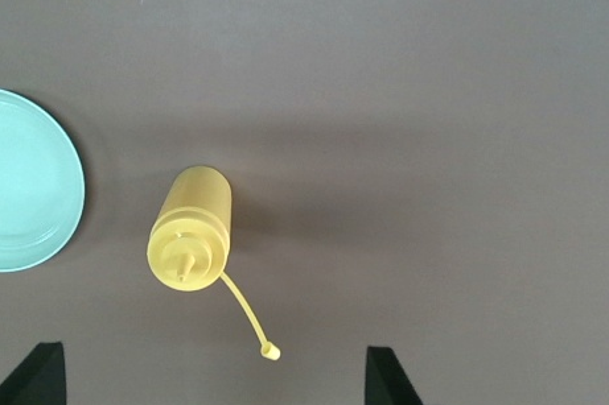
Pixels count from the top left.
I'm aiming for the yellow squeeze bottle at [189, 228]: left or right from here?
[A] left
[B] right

A

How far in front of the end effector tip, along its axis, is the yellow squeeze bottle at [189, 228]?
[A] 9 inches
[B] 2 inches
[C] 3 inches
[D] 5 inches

A

